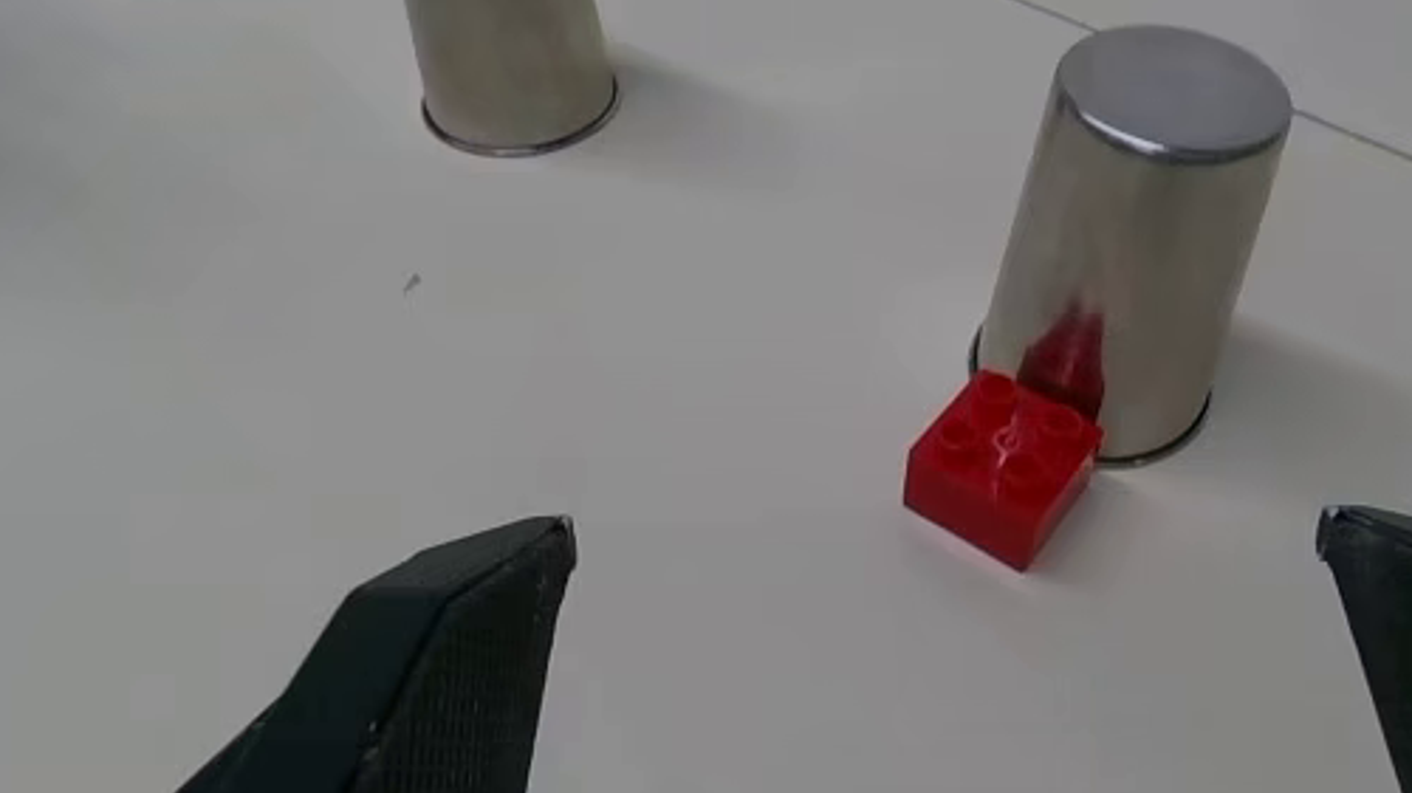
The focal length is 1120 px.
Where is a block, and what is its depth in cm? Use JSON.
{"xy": [1001, 464], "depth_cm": 21.3}
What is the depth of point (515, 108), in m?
0.296
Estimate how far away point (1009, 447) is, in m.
0.218
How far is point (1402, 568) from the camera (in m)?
0.090
